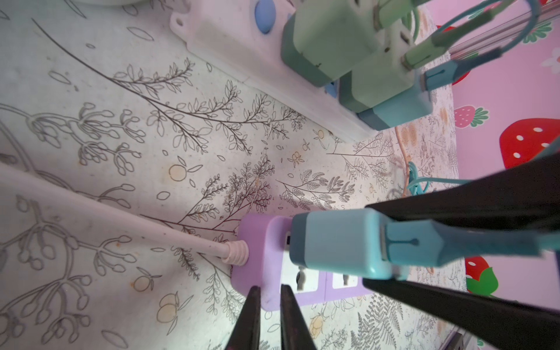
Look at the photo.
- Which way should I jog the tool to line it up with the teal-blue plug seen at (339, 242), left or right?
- right
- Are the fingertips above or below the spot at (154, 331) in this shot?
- above
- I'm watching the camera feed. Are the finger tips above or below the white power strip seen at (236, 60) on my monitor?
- below
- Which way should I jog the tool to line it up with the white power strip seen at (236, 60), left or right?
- left
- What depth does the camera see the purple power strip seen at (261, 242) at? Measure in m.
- 0.101 metres
